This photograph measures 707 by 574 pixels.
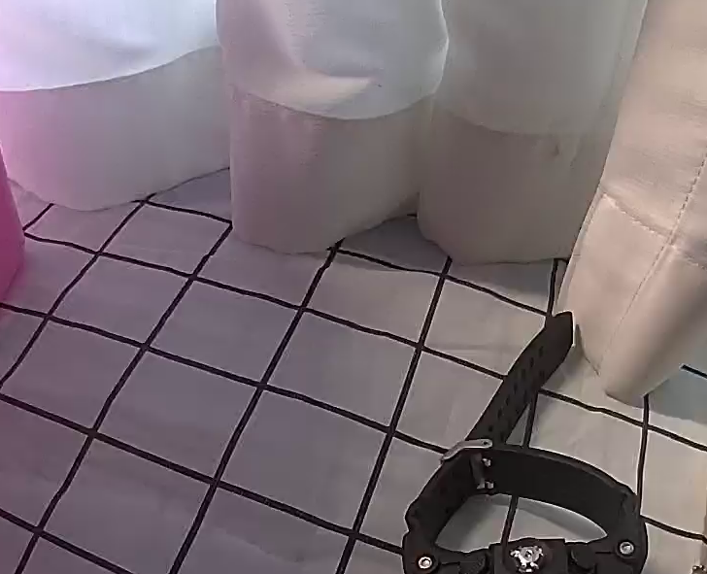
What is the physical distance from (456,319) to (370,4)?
12.3cm

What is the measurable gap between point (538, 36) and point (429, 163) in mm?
72

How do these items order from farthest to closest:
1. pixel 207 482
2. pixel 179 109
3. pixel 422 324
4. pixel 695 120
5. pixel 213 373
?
pixel 179 109 → pixel 422 324 → pixel 213 373 → pixel 207 482 → pixel 695 120

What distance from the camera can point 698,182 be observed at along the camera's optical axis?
16.0 centimetres

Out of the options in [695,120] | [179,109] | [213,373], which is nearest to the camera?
[695,120]

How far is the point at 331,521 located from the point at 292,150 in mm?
130

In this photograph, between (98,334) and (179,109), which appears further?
(179,109)

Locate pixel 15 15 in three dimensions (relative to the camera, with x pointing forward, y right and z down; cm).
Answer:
(19.6, -12.9, -11.9)

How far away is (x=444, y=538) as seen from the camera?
171 millimetres

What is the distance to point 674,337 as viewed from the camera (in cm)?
19.2

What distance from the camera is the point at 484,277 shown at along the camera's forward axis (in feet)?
0.828

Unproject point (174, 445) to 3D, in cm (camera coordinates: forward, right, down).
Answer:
(18.4, -5.9, 5.1)

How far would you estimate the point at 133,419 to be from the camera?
18.9 centimetres

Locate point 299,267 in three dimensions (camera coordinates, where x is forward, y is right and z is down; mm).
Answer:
(245, -22, -8)

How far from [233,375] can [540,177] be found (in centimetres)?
13.8

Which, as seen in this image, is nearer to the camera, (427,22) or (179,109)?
(427,22)

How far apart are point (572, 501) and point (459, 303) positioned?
0.322 feet

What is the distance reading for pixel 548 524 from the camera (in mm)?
177

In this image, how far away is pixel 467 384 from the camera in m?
0.213

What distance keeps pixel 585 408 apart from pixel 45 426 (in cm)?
19.8

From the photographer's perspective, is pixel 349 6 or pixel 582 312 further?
pixel 582 312

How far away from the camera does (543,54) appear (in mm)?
188

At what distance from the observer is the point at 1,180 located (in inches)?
7.95
